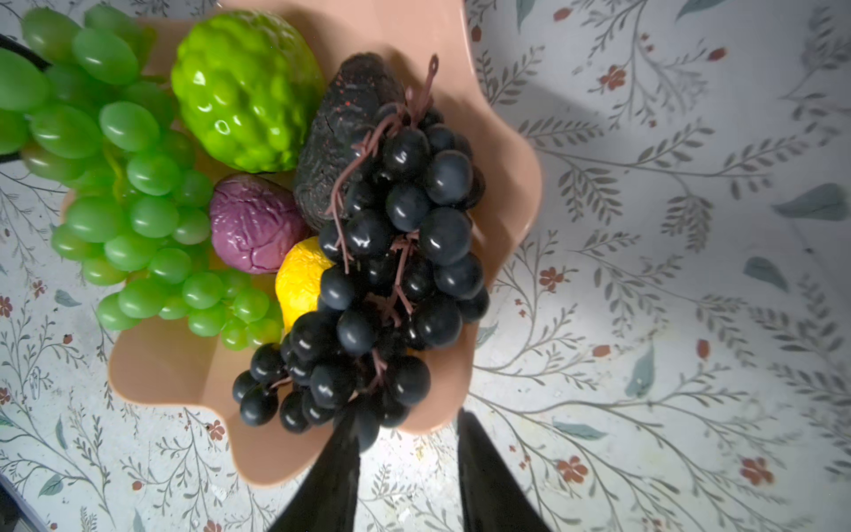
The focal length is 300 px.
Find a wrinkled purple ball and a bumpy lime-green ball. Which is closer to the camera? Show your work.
Wrinkled purple ball: pixel (253, 224), depth ≈ 15.4 cm
Bumpy lime-green ball: pixel (244, 87), depth ≈ 13.0 cm
Comparison: 13.0 < 15.4
Answer: bumpy lime-green ball
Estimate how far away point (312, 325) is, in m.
0.12
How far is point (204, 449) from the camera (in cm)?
23.1
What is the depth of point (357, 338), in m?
0.11
